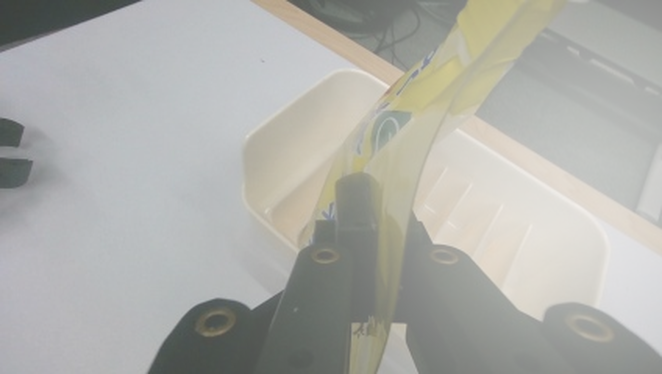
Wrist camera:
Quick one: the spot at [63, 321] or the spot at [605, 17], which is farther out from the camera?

spot at [605, 17]

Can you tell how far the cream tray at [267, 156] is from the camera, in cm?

25.3

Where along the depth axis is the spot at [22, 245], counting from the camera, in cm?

25.0

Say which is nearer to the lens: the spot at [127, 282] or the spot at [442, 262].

spot at [442, 262]

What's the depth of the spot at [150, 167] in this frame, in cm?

30.4

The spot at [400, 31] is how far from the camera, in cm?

171.8

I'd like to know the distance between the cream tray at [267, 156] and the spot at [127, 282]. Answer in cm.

13.9

